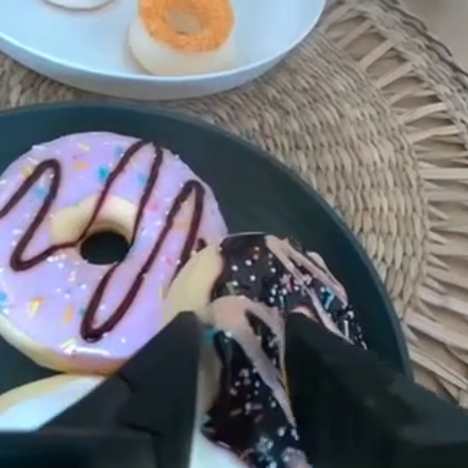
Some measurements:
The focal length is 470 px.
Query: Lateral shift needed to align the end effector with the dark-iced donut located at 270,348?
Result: 4 mm right.
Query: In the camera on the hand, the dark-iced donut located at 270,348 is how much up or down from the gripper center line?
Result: 1 mm down.
